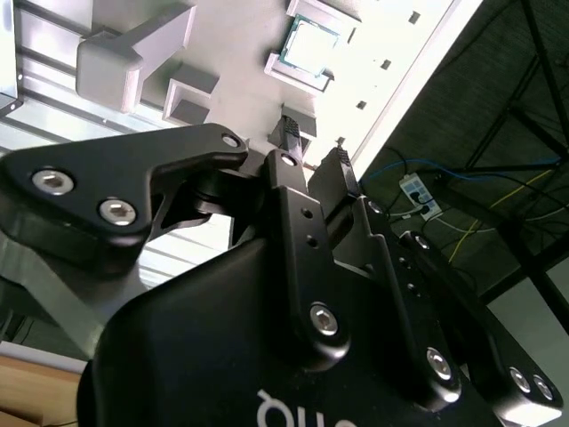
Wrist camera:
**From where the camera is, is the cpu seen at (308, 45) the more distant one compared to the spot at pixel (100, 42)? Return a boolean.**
true

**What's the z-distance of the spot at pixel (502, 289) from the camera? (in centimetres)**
164.6

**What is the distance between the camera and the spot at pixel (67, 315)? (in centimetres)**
6.8

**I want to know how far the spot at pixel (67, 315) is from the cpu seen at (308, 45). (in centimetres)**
26.5

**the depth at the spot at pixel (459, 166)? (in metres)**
1.297

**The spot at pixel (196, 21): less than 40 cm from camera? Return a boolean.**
true

